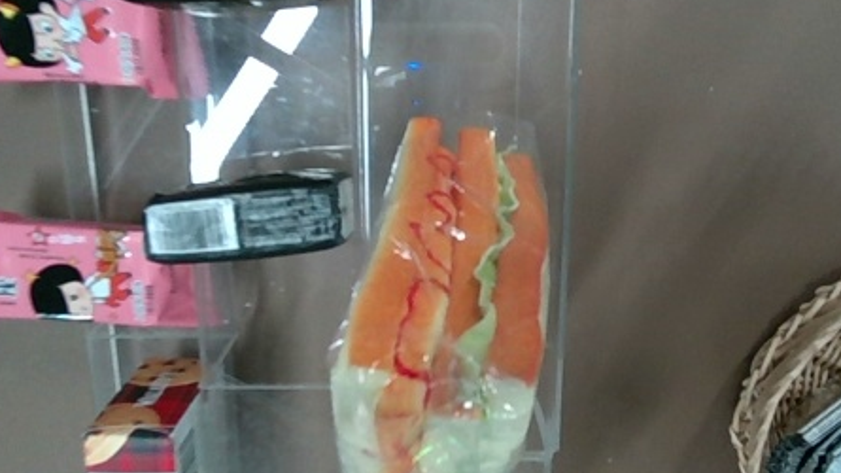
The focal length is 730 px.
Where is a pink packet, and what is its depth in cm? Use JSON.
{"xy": [19, 267], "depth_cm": 34.5}
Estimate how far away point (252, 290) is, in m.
0.42
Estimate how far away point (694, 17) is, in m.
0.40
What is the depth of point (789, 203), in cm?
42.6
